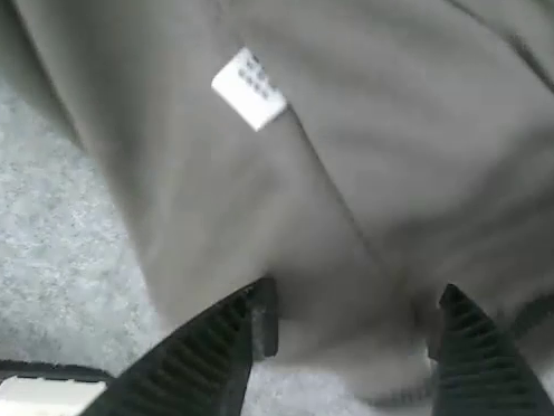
The scene depth at the point at (x=123, y=387) is 9.1 centimeters.
Along the camera's viewing axis, the point at (x=342, y=204) is 15.4 centimeters out.
The range from the camera to the small white tag at (x=247, y=88) is 14.6 centimeters.
The point at (x=390, y=136) has a depth from the camera of 14.1 centimeters.
The picture puts the point at (x=29, y=298) at a depth of 22.8 centimeters.
Straight-line distance, the small white tag at (x=247, y=88) to the point at (x=54, y=370): 18.5 centimeters.
The point at (x=248, y=164) appears at a camera distance of 15.6 centimeters.
The distance of the point at (x=390, y=136) from the point at (x=301, y=176) is about 2.9 centimeters.
